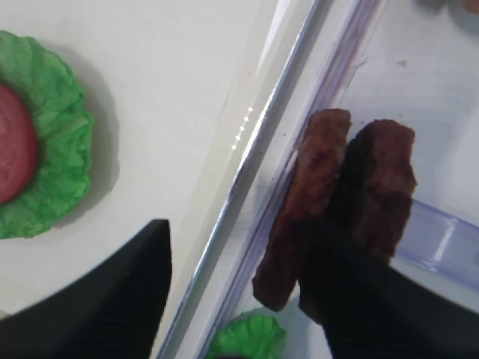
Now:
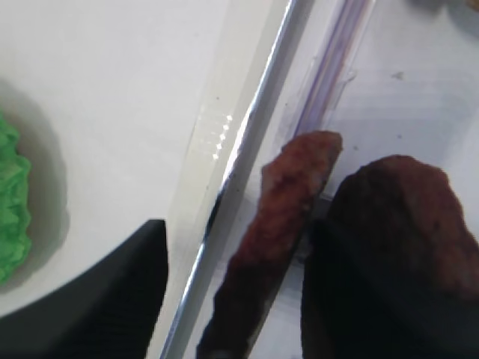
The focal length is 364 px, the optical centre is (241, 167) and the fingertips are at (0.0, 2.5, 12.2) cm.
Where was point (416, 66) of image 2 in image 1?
[419, 56]
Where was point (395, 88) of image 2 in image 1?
[400, 74]
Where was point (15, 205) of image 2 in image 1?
[81, 150]
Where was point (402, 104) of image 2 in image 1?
[404, 87]
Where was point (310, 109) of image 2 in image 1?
[326, 87]
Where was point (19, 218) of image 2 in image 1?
[84, 161]
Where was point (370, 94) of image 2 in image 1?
[377, 77]
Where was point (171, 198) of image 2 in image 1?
[205, 155]
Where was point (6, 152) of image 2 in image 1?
[76, 107]
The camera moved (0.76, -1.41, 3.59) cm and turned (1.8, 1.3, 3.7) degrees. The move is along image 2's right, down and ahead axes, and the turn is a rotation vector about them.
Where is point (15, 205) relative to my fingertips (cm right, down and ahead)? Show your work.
Same point in image 1: (81, 150)
Lens distortion: small
Without the rotation = (81, 150) rotated by (-1.8, -1.3, -3.7) degrees = (71, 172)
Shift in x = 71 - 15 = 56 px
Pixels from centre = 71 - 241 = -170 px
Depth = (focal length * move right - pixels from centre * move ahead) / shift = (364 * 0.76 - (-170) * 3.59) / 56 = (276.64 - (-610.3)) / 56 = 886.94 / 56 = 15.8 cm
Right of the camera = (x - centre x) * depth / focal length = (15 - 241) * 15.8 / 364 = -9.8 cm
Down from the camera = (y - centre y) * depth / focal length = (205 - 167) * 15.8 / 364 = 1.6 cm
Offset = (right, down, depth) - fingertips = (-9.8, 1.6, 15.8) - (0.0, 2.5, 12.2) = (-9.8, -0.9, 3.6) cm
Between the fingers? no
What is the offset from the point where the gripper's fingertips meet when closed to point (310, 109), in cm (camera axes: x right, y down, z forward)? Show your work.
Same point in image 1: (326, 87)
Lens distortion: small
Without the rotation = (326, 87) rotated by (-1.8, -1.3, -3.7) degrees = (312, 94)
Shift in y = 94 - 109 = -15 px
Pixels from centre = 94 - 167 = -73 px
Depth = (focal length * move down - pixels from centre * move ahead) / shift = (364 * (-1.41) - (-73) * 3.59) / (-15) = (-513.24 - (-262.07)) / (-15) = -251.17 / (-15) = 16.7 cm
Right of the camera = (x - centre x) * depth / focal length = (310 - 241) * 16.7 / 364 = 3.2 cm
Down from the camera = (y - centre y) * depth / focal length = (109 - 167) * 16.7 / 364 = -2.7 cm
Offset = (right, down, depth) - fingertips = (3.2, -2.7, 16.7) - (0.0, 2.5, 12.2) = (3.2, -5.2, 4.5) cm
Between the fingers? no
